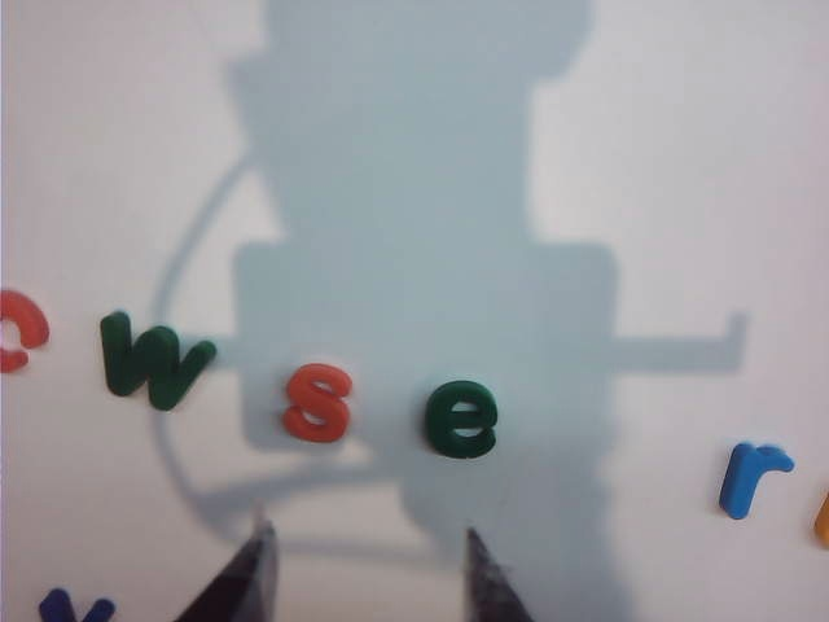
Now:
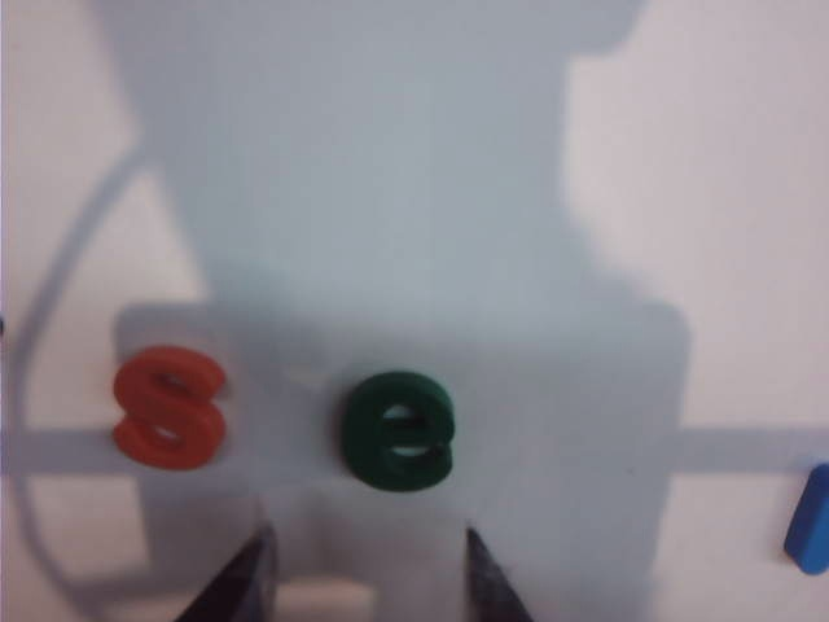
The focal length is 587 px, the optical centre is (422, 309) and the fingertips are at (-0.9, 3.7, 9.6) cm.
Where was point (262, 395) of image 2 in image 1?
[373, 396]
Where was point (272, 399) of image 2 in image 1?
[379, 398]
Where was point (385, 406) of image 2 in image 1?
[452, 402]
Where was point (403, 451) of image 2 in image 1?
[463, 432]
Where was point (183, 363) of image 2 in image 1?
[328, 374]
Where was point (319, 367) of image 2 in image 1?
[407, 377]
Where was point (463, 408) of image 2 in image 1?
[501, 405]
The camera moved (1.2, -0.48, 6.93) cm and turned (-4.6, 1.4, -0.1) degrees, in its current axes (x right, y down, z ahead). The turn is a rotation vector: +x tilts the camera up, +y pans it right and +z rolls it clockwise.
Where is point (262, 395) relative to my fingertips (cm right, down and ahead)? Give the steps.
Same point in image 1: (373, 396)
Lens distortion: small
Without the rotation = (373, 396) rotated by (4.6, -1.4, 0.1) degrees = (359, 348)
Shift in x = 359 - 262 = 97 px
Pixels from centre = 359 - 422 = -63 px
Depth = (focal length * move right - pixels from centre * move ahead) / shift = (587 * 1.2 - (-63) * 6.93) / 97 = (704.4 - (-436.59)) / 97 = 1140.99 / 97 = 11.8 cm
Right of the camera = (x - centre x) * depth / focal length = (262 - 422) * 11.8 / 587 = -3.2 cm
Down from the camera = (y - centre y) * depth / focal length = (395 - 309) * 11.8 / 587 = 1.7 cm
Offset = (right, down, depth) - fingertips = (-3.2, 1.7, 11.8) - (-0.9, 3.7, 9.6) = (-2.3, -2.0, 2.2) cm
Between the fingers? no
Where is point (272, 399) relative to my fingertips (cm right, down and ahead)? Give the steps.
Same point in image 1: (379, 398)
Lens distortion: small
Without the rotation = (379, 398) rotated by (4.6, -1.4, 0.1) degrees = (365, 350)
Shift in x = 365 - 272 = 93 px
Pixels from centre = 365 - 422 = -57 px
Depth = (focal length * move right - pixels from centre * move ahead) / shift = (587 * 1.2 - (-57) * 6.93) / 93 = (704.4 - (-395.01)) / 93 = 1099.41 / 93 = 11.8 cm
Right of the camera = (x - centre x) * depth / focal length = (272 - 422) * 11.8 / 587 = -3.0 cm
Down from the camera = (y - centre y) * depth / focal length = (399 - 309) * 11.8 / 587 = 1.8 cm
Offset = (right, down, depth) - fingertips = (-3.0, 1.8, 11.8) - (-0.9, 3.7, 9.6) = (-2.1, -1.9, 2.2) cm
Between the fingers? no
